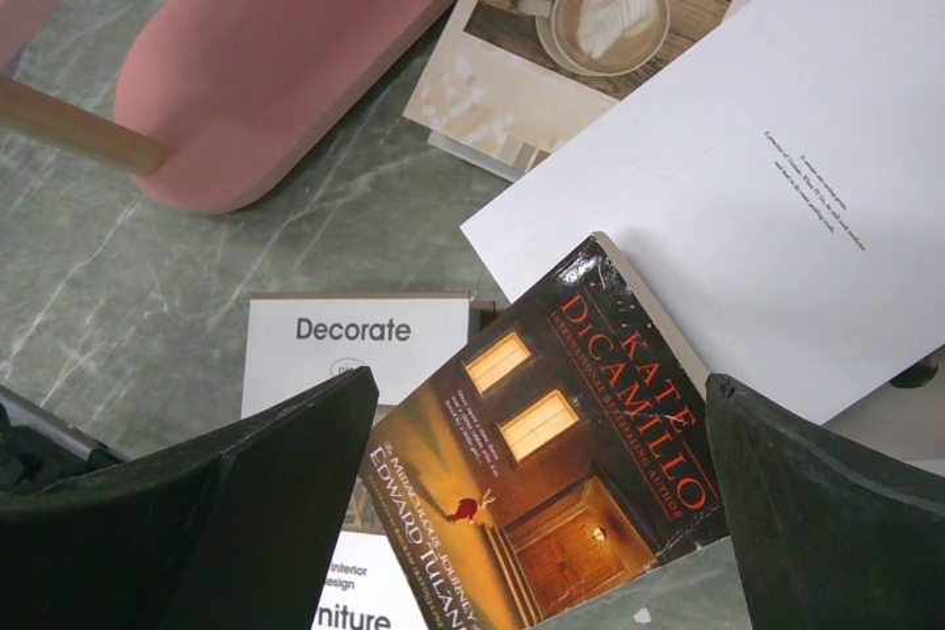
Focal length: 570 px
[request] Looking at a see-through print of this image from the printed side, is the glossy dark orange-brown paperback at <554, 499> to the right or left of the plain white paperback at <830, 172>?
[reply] Left
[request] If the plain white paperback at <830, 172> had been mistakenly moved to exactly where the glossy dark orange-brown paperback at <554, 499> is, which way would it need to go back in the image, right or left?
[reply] Right
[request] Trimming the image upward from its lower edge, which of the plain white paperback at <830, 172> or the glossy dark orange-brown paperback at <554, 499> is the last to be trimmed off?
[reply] The plain white paperback
